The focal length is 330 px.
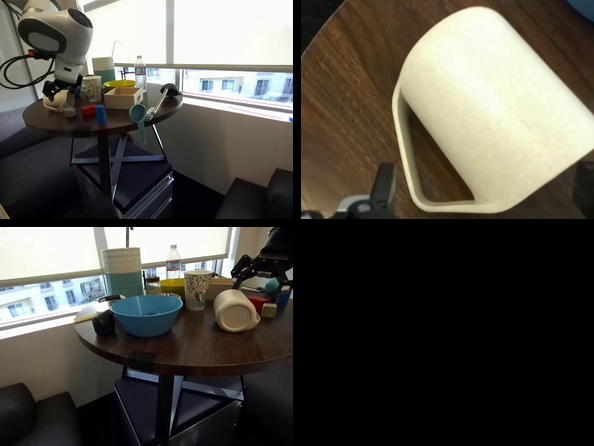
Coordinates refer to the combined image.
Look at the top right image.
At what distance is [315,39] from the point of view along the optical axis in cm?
25.0

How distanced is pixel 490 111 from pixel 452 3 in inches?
6.09

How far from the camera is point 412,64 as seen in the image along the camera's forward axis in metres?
0.181

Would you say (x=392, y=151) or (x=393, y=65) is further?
(x=393, y=65)

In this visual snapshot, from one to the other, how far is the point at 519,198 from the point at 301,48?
58.71 inches

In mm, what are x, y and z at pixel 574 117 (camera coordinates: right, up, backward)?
(56, -4, -153)

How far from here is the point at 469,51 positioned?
168 mm

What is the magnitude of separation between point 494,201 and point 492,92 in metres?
0.052

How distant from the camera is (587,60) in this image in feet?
0.912

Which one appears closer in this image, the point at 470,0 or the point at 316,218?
the point at 316,218

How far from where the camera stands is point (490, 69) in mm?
164

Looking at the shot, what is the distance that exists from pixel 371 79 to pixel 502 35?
10.9cm

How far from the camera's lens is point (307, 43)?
1.455 metres

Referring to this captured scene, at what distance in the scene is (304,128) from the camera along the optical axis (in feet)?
0.718

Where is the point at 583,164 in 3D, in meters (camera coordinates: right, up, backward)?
(0.063, -0.026, -0.158)

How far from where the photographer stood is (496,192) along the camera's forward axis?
0.156m

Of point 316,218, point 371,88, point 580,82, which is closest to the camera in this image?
point 316,218
